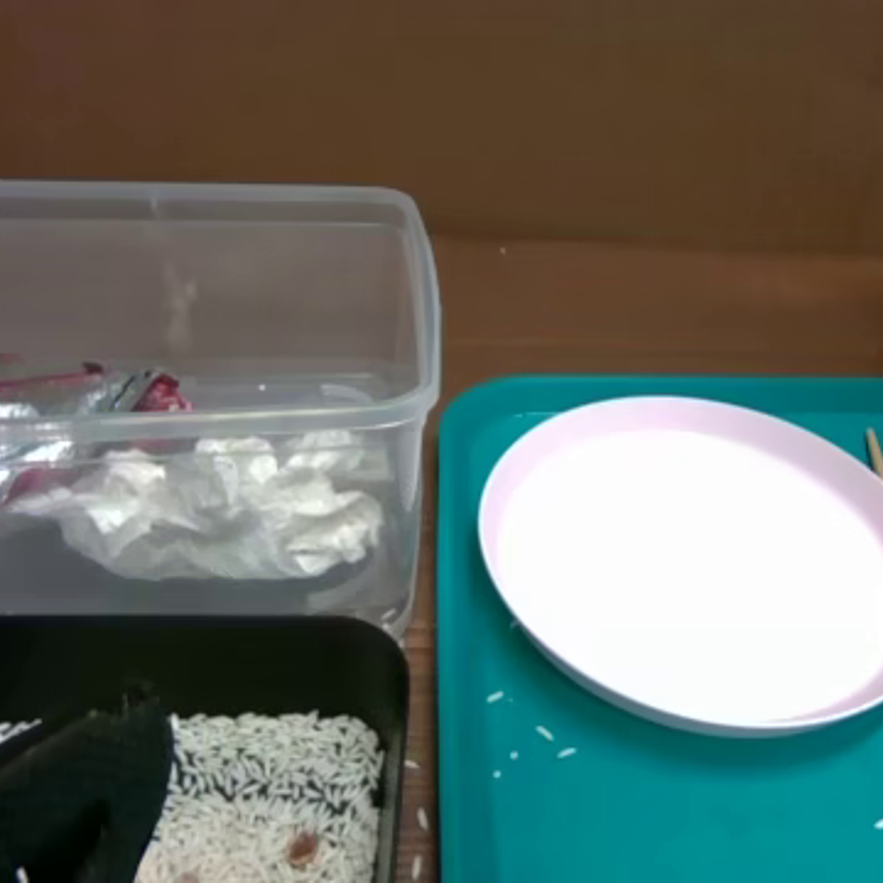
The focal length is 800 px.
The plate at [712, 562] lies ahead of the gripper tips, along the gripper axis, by 20.7 cm.
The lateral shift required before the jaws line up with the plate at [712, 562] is 6.6 cm right.
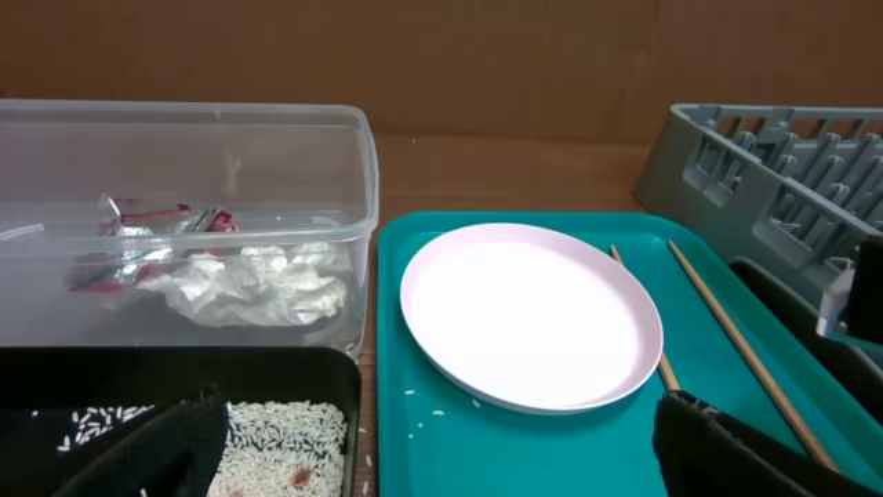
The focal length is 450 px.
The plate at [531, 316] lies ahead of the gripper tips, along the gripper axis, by 20.7 cm.
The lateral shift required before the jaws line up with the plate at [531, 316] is 6.6 cm right.
